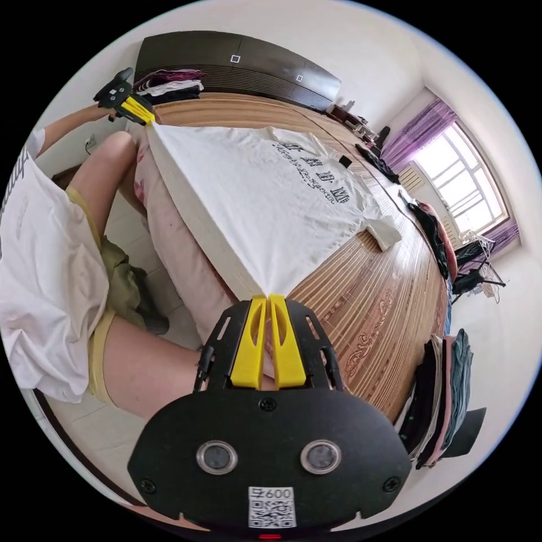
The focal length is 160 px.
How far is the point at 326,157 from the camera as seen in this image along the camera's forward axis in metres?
0.700

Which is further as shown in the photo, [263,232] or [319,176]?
[319,176]

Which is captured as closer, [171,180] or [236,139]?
[171,180]

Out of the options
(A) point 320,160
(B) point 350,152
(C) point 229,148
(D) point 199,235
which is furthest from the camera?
(B) point 350,152

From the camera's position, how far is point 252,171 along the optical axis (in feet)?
1.481

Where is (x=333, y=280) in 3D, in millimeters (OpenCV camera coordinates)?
(167, 10, 405)

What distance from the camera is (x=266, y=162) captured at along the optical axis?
48.4 cm

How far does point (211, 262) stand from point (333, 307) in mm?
302

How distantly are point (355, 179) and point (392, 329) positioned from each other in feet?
2.638

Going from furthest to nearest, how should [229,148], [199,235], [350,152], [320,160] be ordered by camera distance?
[350,152] → [320,160] → [229,148] → [199,235]

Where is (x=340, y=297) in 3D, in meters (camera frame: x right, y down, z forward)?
(0.181, 0.055, 0.388)

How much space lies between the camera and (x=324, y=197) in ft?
1.761

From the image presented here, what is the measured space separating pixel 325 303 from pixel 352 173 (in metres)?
0.861

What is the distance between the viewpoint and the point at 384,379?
0.322m

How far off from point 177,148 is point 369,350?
0.826m

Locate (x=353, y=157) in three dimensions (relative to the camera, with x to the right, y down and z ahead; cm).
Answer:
(63.6, -91.5, 91.9)

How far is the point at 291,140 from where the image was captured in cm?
62.0

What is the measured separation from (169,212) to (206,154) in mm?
244

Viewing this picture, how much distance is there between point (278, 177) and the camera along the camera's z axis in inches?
19.01

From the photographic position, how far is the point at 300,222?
44.0cm

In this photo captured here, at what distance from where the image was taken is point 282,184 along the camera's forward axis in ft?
1.576

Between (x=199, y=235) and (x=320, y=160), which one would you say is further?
(x=320, y=160)

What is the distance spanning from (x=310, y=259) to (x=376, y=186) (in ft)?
3.203
